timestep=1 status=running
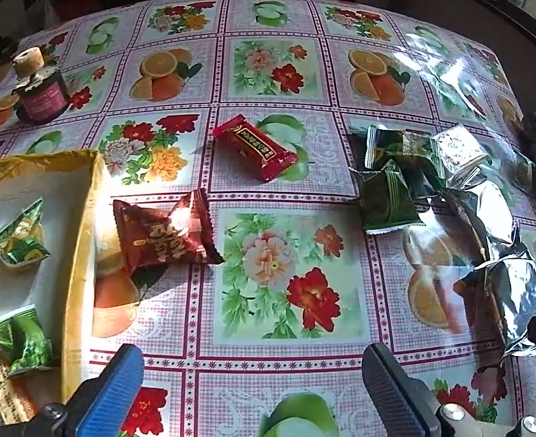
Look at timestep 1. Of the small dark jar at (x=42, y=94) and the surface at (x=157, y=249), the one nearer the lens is the surface at (x=157, y=249).
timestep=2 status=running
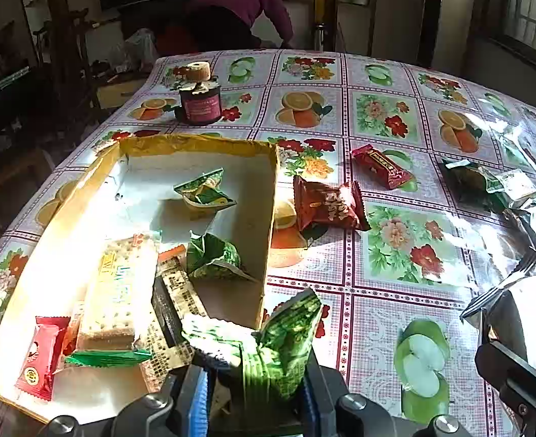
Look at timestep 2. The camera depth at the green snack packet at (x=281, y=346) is 9.3cm.
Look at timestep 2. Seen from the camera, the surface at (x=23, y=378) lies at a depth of 15.2cm.
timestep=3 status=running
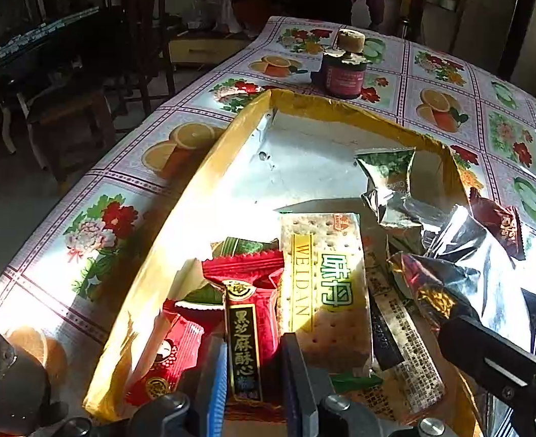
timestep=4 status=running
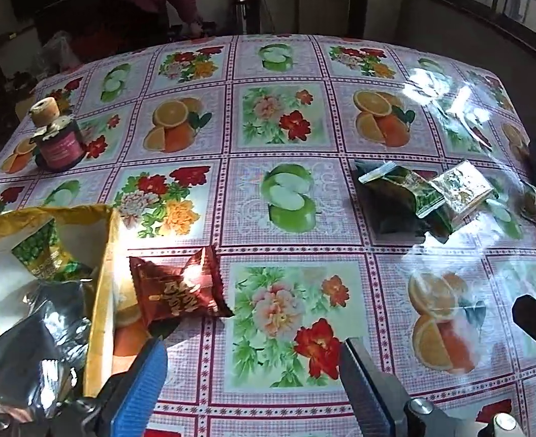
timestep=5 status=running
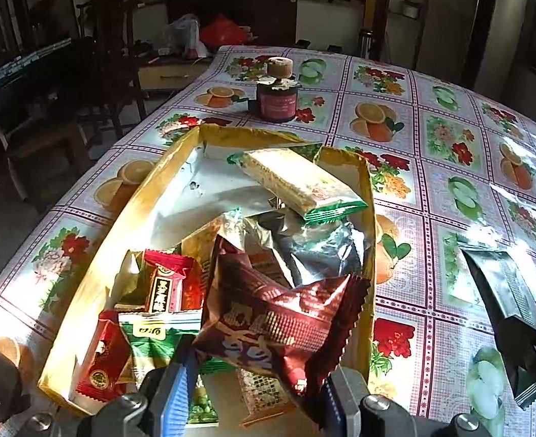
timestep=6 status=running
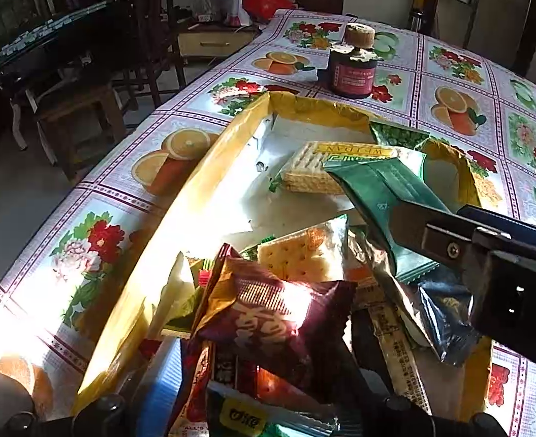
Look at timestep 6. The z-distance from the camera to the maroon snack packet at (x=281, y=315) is 11.2cm.
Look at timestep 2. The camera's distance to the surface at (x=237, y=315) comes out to 21.2cm.
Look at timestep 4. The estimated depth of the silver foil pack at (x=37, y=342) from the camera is 13.6cm.
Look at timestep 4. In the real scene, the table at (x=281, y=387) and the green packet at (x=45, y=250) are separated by 20.1cm, point to point.
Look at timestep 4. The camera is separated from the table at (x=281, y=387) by 17.1cm.
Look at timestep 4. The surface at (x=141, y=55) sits 43.0cm from the camera.
